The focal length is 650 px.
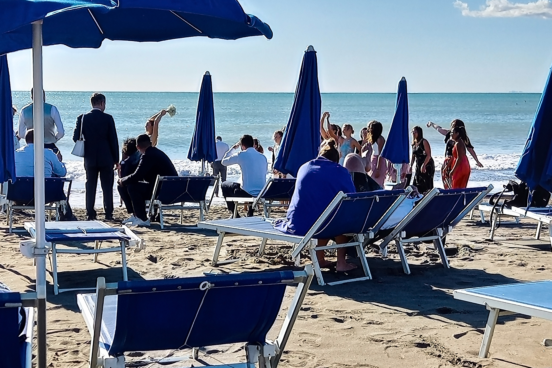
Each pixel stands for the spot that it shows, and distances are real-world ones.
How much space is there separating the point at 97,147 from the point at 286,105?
52270 mm

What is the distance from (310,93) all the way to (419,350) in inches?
142

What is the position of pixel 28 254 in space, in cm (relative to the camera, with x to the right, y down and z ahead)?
(-123, 35, 323)

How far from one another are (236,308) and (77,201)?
9693 mm

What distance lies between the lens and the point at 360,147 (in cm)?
947

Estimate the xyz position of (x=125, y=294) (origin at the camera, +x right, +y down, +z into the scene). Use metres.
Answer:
(-0.55, 0.41, 2.38)

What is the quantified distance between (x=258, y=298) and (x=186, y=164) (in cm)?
1905

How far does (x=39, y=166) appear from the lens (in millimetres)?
3145

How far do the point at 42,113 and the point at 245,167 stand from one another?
5490mm

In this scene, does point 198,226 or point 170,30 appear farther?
point 198,226

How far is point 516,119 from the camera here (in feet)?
163

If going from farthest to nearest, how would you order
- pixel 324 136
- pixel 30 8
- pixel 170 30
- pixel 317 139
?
1. pixel 324 136
2. pixel 317 139
3. pixel 170 30
4. pixel 30 8

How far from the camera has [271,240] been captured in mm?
7129

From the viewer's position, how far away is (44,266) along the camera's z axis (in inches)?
124

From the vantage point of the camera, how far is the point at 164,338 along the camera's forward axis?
8.58ft

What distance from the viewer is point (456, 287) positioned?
16.6ft

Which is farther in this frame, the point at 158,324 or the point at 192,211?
the point at 192,211

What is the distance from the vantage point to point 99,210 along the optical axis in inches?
393

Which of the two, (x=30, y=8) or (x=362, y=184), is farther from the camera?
(x=362, y=184)

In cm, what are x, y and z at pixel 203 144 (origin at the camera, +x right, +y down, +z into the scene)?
(-111, -61, 984)

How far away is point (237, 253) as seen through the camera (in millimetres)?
6309

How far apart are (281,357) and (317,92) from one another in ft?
12.3

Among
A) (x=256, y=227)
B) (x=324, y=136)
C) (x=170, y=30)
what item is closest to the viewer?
(x=170, y=30)
